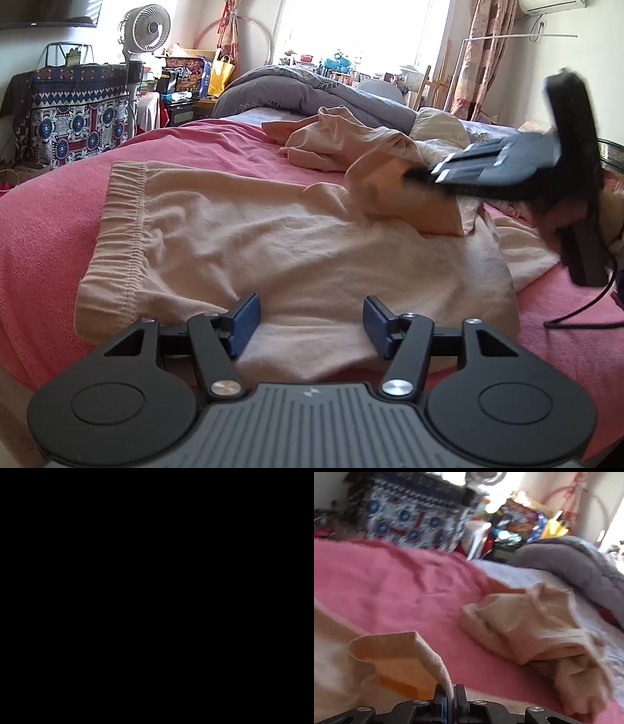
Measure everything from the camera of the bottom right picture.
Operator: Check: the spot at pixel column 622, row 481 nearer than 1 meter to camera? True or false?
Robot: False
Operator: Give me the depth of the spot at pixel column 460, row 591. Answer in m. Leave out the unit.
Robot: 0.474
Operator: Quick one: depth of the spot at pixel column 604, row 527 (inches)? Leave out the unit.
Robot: 83.1
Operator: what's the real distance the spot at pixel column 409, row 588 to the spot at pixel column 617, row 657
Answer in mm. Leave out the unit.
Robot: 565
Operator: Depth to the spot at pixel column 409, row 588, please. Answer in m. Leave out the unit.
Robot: 0.401
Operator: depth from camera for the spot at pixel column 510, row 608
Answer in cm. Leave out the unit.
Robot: 37.9
